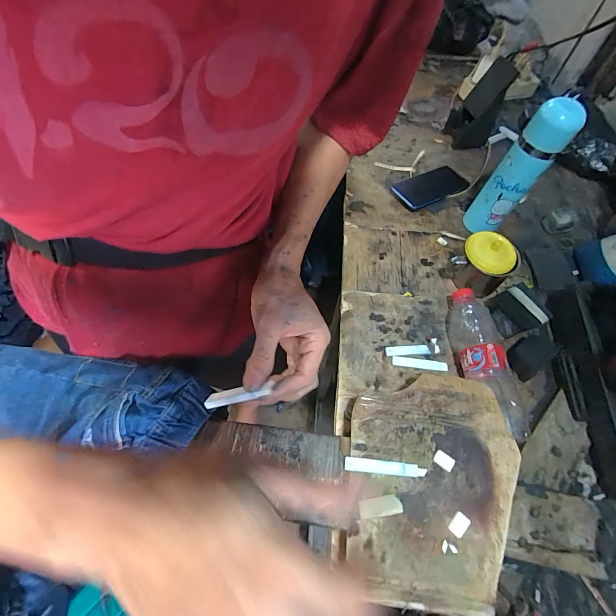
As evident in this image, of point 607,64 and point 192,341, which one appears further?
point 607,64

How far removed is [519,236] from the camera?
66.0 centimetres

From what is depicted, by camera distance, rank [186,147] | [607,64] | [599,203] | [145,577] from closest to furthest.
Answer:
[145,577] < [186,147] < [599,203] < [607,64]

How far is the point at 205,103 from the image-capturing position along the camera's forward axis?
0.22 metres

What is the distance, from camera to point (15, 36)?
163 mm

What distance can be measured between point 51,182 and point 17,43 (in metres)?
0.10

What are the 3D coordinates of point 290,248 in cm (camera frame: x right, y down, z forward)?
(-1.8, -6.1, 35.3)

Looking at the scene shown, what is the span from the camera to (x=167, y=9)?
172 mm

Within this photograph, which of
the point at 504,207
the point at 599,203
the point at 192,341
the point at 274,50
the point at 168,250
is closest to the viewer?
the point at 274,50

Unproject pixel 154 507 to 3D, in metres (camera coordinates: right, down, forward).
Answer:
(-0.073, 0.095, 0.164)

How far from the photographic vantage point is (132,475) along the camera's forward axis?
0.560ft

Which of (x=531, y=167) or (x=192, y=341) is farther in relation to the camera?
(x=531, y=167)

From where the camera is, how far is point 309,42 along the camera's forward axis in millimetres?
222

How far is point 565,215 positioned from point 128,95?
0.72m

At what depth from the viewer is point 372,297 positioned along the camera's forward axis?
22.74 inches

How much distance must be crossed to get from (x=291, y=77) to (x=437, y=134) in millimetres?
678

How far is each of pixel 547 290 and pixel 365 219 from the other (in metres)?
0.33

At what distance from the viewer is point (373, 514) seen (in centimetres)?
38.3

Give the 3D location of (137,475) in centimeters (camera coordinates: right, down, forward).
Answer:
(-8.5, 8.3, 17.1)

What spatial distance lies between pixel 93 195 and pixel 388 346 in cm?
41.9

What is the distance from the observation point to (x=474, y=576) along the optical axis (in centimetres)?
35.7

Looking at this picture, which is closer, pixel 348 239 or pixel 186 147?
pixel 186 147

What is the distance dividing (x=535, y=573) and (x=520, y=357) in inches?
10.82
